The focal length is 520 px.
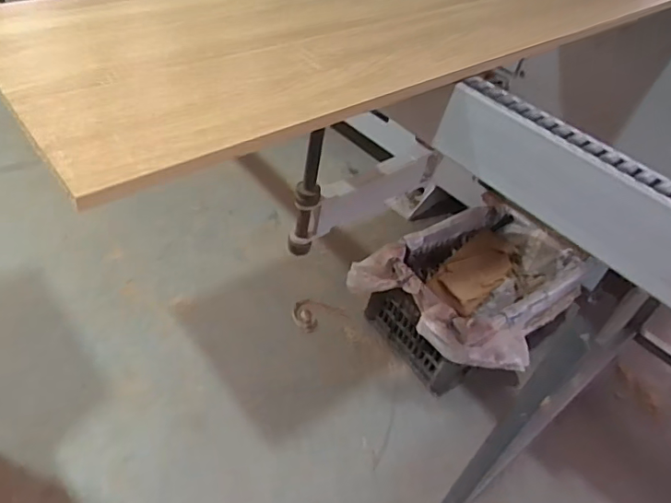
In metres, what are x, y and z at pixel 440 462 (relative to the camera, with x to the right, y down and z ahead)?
(0.218, 0.446, 1.189)

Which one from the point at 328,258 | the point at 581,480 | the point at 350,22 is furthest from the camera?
the point at 328,258

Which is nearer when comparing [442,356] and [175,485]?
[175,485]

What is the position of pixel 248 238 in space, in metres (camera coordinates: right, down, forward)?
(-0.263, -0.041, 1.546)

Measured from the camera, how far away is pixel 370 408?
128.3 cm

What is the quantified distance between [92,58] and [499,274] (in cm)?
114.1

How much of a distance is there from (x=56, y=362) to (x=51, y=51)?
873 millimetres

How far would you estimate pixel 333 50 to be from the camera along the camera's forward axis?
1.861 ft

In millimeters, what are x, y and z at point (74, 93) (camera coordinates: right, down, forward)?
(-231, -140, 434)

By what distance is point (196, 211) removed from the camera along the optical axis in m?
1.568

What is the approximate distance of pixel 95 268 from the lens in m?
1.371

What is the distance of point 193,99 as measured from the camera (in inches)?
17.93

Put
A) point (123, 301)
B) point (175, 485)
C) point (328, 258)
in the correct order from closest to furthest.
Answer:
point (175, 485) → point (123, 301) → point (328, 258)

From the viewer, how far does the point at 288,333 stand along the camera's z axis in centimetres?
140.2

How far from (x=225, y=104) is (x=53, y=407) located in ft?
3.138

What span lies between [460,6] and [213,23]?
376 mm

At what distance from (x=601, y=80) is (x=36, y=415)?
1404 mm

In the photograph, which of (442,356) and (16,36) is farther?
(442,356)

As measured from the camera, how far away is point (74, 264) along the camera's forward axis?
135.9cm

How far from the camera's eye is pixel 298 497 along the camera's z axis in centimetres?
110.3

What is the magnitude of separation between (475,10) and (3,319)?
1.234 metres

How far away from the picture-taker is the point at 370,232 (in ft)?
5.106

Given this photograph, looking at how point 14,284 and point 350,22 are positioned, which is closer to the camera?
point 350,22
